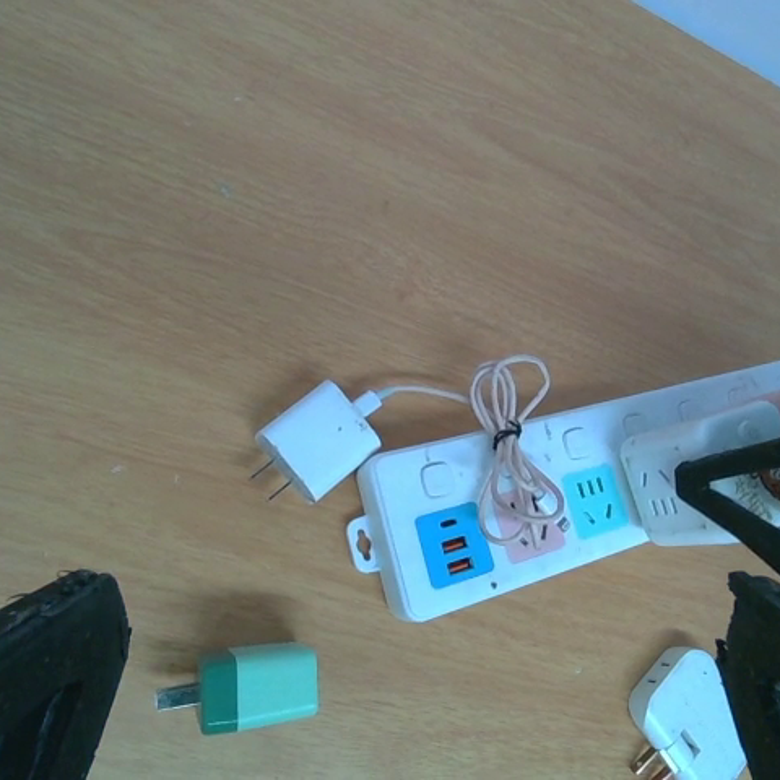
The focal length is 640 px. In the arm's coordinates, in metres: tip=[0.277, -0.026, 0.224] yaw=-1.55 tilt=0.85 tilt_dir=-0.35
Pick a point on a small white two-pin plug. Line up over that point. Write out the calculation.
Small white two-pin plug: pixel (678, 706)
Where the gripper would land: (240, 599)
Error right in the image ~ 0.227 m
Error up in the image ~ -0.051 m
Image right, in the arm's axes = (cos(yaw), sin(yaw)) = (cos(-1.55), sin(-1.55)) = (0.021, -1.000)
Image up, in the arm's axes = (-sin(yaw), cos(yaw)) = (1.000, 0.021)
Move = error right * image right + error up * image up = 0.227 * (0.021, -1.000) + (-0.051) * (1.000, 0.021) = (-0.046, -0.228) m
Target = tip + move = (0.277, -0.026) + (-0.046, -0.228) = (0.231, -0.254) m
Distance to move = sqrt((-0.046)**2 + (-0.228)**2) = 0.233 m
Lined up already (within 0.02 m)? 0.233 >= 0.02, so no
